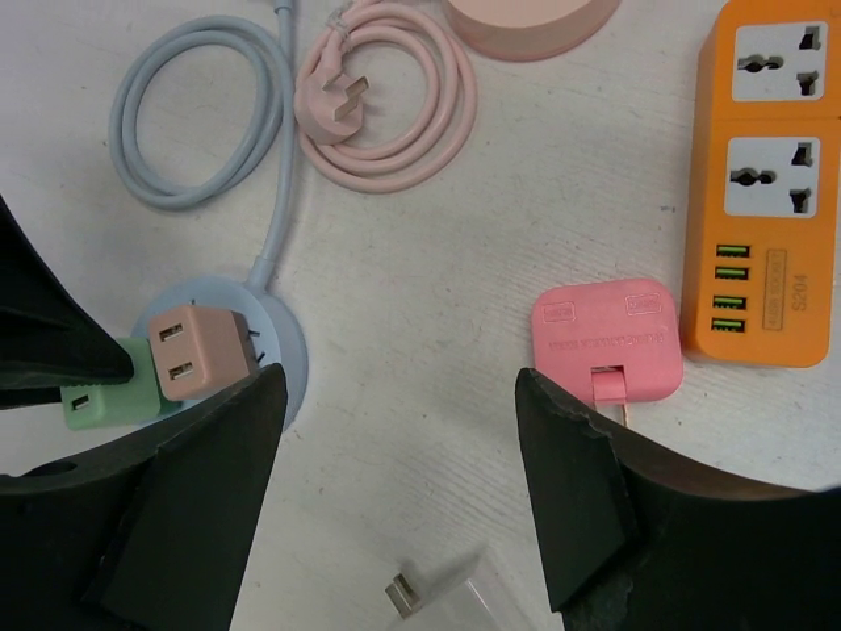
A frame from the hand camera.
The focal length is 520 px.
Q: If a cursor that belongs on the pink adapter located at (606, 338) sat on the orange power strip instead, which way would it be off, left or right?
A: right
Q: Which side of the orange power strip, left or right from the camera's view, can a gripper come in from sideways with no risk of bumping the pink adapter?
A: right
